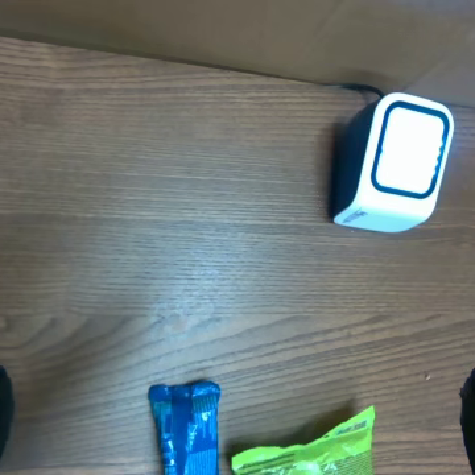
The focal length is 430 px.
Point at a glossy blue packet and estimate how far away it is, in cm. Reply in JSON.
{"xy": [184, 404], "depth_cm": 36.8}
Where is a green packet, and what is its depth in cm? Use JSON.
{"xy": [337, 454], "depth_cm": 39.0}
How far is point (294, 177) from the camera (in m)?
0.46
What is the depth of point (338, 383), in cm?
43.4
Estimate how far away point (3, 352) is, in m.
0.36
